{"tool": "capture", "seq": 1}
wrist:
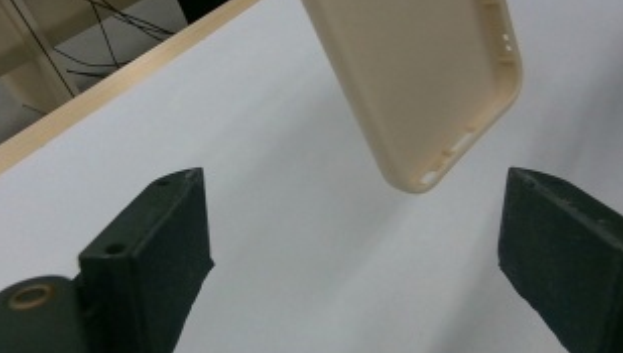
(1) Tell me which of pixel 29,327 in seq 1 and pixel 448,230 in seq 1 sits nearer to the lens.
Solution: pixel 29,327 in seq 1
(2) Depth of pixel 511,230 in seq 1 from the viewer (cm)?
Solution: 8.9
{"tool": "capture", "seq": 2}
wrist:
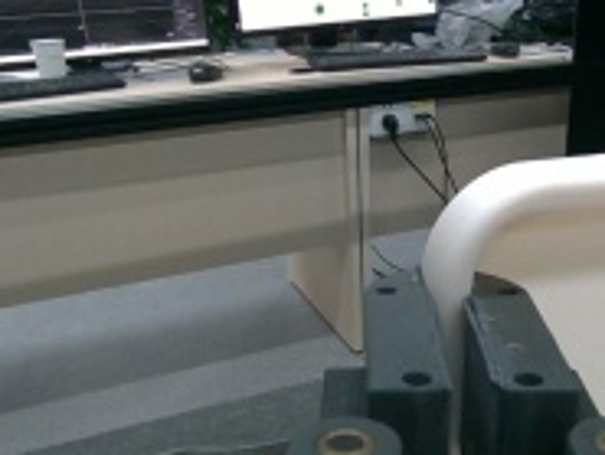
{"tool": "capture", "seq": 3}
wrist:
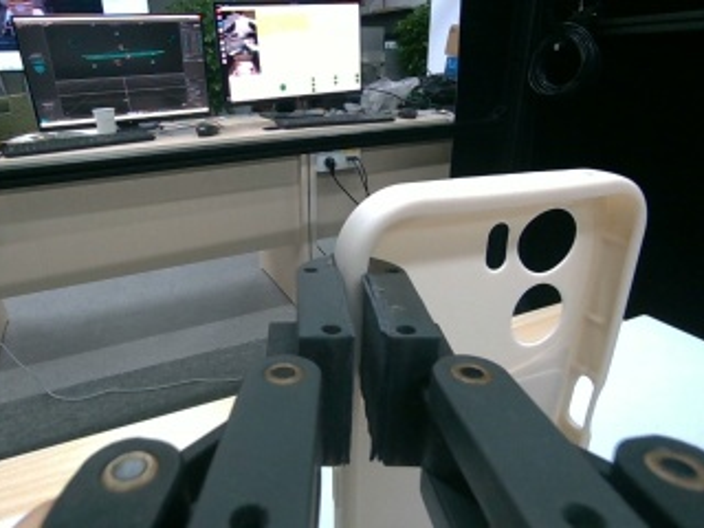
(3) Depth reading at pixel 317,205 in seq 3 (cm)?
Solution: 172.7
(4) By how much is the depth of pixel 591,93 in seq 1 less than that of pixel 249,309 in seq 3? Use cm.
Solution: 167.5
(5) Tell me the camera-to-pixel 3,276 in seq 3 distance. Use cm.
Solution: 133.5
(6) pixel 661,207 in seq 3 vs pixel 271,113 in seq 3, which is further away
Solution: pixel 271,113 in seq 3
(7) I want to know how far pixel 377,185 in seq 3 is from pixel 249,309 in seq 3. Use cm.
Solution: 73.4
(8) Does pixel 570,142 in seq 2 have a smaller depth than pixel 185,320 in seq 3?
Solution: yes
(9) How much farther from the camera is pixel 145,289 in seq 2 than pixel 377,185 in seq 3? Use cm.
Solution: 63.1
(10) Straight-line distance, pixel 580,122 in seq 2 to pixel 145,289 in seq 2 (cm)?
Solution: 157.1
